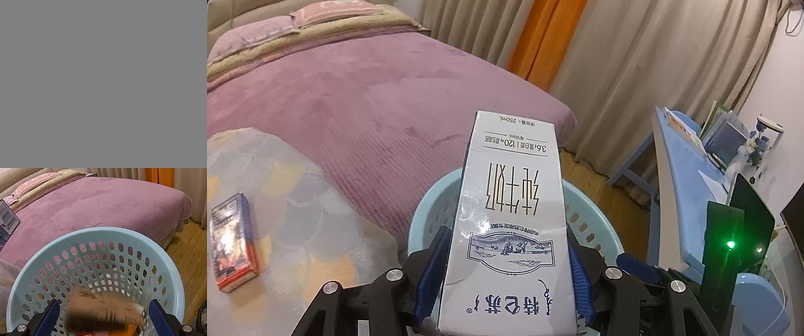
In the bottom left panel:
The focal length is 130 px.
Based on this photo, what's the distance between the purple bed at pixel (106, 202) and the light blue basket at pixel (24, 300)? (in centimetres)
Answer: Roughly 72.1 centimetres
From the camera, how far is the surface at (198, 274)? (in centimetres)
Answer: Roughly 83.4 centimetres
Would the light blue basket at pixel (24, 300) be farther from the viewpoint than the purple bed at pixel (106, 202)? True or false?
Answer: False
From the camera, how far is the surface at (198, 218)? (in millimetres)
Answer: Roughly 1264 millimetres
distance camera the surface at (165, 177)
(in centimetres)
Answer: Roughly 129.2 centimetres
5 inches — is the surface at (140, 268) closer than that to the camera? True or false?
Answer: False
